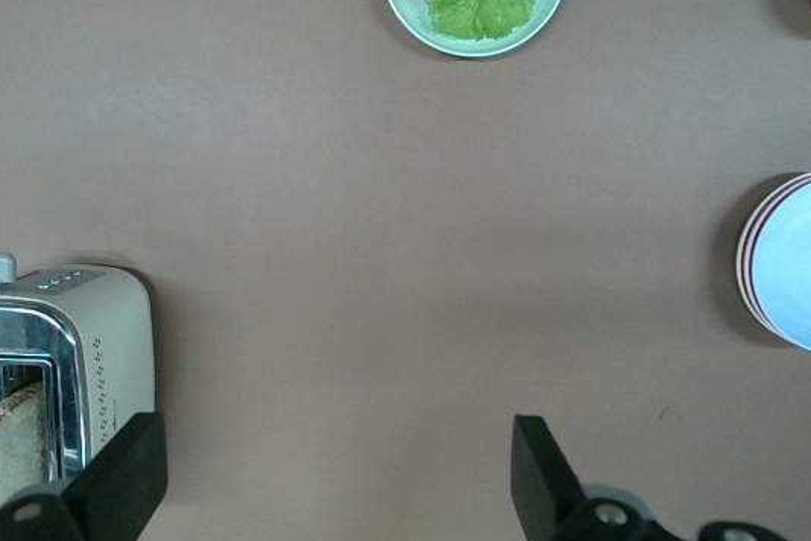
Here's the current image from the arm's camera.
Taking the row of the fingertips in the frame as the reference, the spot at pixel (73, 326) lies above it.
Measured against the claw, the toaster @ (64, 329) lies left.
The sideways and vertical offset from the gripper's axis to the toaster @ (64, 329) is 25.7 centimetres to the left and 5.3 centimetres down.
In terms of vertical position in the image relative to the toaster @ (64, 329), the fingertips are further down.
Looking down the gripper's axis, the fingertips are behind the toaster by 33.4 centimetres.
